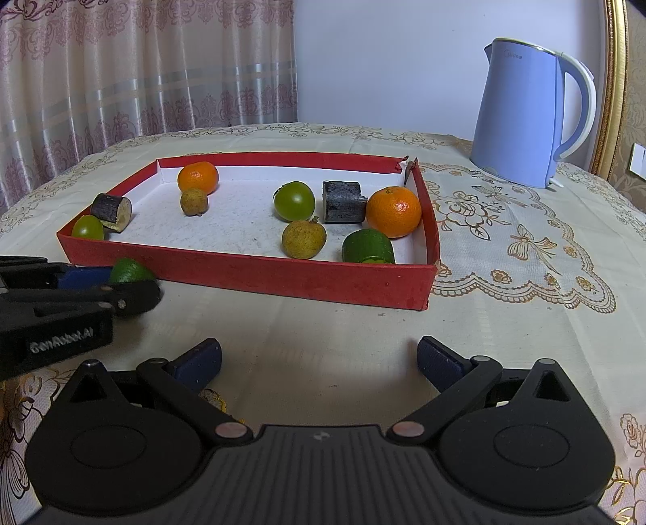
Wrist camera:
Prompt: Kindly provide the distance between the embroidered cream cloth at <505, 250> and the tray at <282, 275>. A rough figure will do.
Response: I'd say 8 in.

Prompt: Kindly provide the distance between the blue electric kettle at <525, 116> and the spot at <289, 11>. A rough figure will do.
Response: I'd say 47 in.

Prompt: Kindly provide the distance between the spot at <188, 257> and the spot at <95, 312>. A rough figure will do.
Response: I'd say 3 in.

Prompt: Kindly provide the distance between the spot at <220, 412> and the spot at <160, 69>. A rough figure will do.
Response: I'd say 46 in.

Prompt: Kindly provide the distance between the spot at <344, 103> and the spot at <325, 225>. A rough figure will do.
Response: I'd say 43 in.

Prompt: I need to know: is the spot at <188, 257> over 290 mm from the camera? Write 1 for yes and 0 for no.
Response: 0

